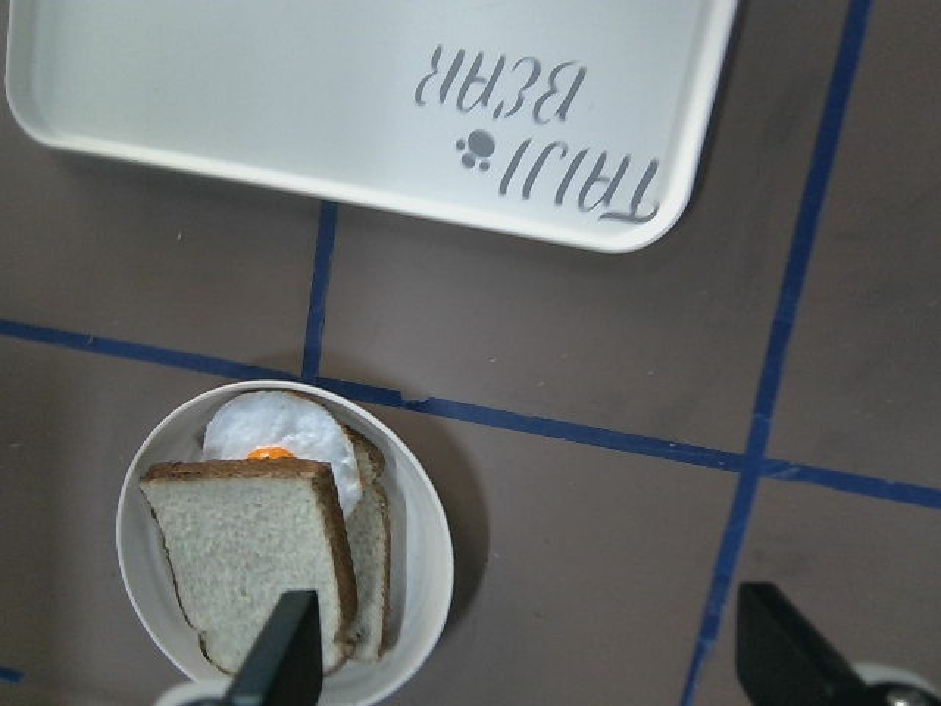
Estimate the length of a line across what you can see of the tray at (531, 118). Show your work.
Actual size ≈ 37.7 cm
Opposite edges: (22, 126), (706, 126)
Size in the image = 706 - 22 = 684 px
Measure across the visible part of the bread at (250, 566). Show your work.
Actual size ≈ 10.4 cm
Opposite edges: (172, 568), (352, 564)
Size in the image = √((352 - 172)² + (568 - 564)²) = 180 px
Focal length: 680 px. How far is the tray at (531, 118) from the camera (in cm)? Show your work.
Depth = focal length · actual size / size in the image = 680 · 37.7 / 684 = 37.5 cm
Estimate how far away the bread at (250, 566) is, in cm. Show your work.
Depth = focal length · actual size / size in the image = 680 · 10.4 / 180 = 39.3 cm
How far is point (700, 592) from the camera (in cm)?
37.9
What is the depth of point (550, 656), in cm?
40.0
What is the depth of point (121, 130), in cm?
38.9
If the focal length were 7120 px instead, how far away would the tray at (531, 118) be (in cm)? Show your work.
Depth = focal length · actual size / size in the image = 7120 · 37.7 / 684 = 392.4 cm
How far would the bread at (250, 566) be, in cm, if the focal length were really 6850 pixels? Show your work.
Depth = focal length · actual size / size in the image = 6850 · 10.4 / 180 = 395.8 cm
